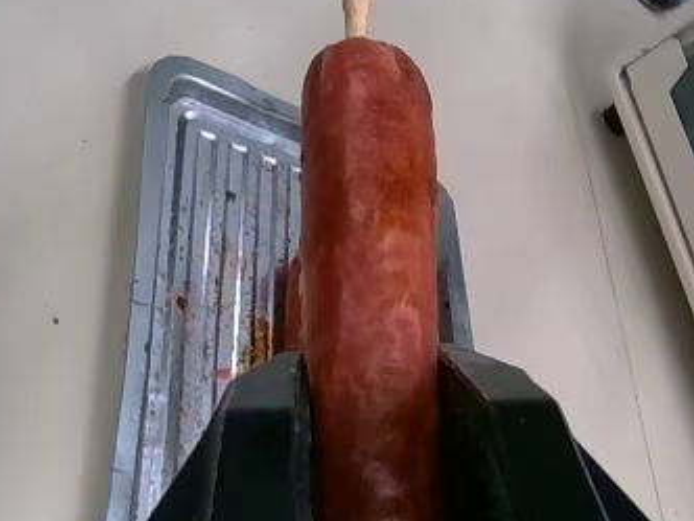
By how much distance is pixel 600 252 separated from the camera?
0.393m

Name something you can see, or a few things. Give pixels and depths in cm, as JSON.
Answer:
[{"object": "sausage", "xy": [368, 352], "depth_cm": 8.6}]

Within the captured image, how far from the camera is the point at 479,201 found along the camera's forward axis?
0.358 meters

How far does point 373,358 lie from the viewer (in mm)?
86

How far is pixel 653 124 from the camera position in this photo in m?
0.404

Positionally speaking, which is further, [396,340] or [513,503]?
[396,340]

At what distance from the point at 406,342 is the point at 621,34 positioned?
17.91 inches

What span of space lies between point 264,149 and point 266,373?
196mm

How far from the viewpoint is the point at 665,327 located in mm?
400

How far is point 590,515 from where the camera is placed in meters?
0.065

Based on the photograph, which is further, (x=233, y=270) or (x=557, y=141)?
(x=557, y=141)

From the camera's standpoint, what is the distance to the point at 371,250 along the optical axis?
0.299 ft

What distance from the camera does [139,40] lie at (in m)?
0.275

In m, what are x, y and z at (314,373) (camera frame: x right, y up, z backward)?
(-0.004, -0.012, -0.088)

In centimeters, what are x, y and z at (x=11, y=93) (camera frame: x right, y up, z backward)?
(-9.8, 4.9, -24.0)

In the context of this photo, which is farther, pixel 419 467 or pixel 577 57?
pixel 577 57

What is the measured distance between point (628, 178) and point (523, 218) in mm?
97

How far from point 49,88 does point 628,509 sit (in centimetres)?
22.4
